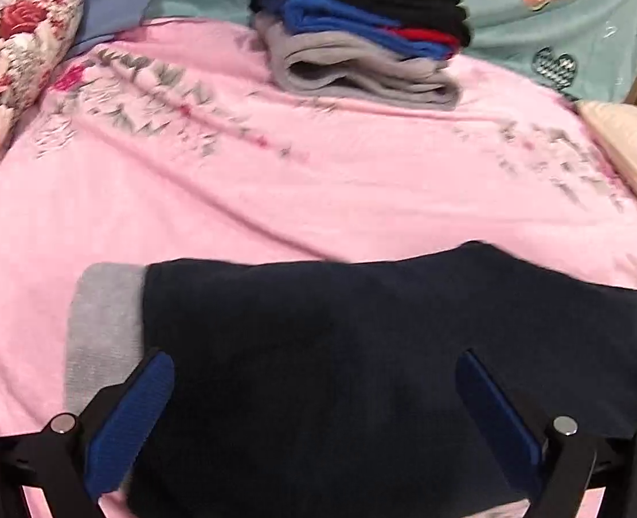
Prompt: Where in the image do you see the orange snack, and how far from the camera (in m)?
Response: not in the image

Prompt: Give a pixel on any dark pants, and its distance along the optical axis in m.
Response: (370, 392), 0.161 m

